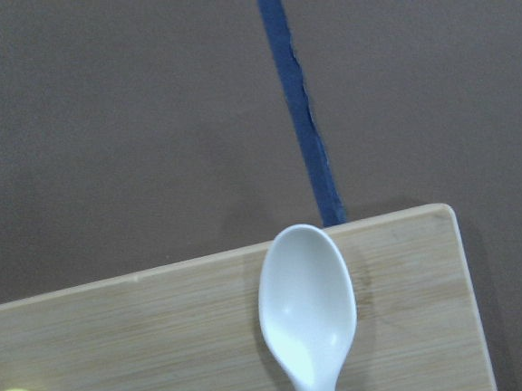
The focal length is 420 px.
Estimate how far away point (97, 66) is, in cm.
17.3
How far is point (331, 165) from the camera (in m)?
0.171
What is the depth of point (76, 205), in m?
0.172
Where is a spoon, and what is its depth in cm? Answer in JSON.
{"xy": [306, 312], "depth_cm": 14.6}
